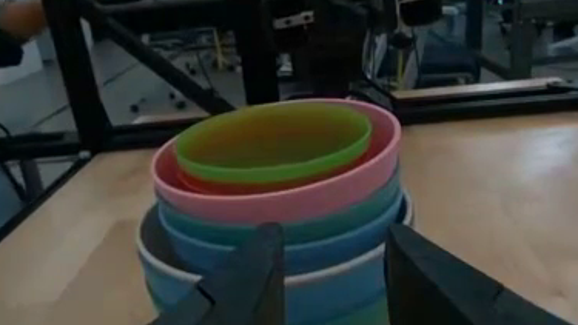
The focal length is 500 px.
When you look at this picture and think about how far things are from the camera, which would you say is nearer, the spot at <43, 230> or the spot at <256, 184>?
the spot at <256, 184>
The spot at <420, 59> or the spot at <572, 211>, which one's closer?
the spot at <572, 211>
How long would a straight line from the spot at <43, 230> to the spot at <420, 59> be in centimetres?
roughly 202.3 cm
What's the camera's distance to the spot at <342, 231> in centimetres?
roughly 25.4 cm
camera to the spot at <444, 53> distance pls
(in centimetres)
roughly 235.1 cm
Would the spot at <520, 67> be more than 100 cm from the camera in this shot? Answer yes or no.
yes
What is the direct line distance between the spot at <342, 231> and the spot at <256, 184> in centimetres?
roughly 5.0 cm
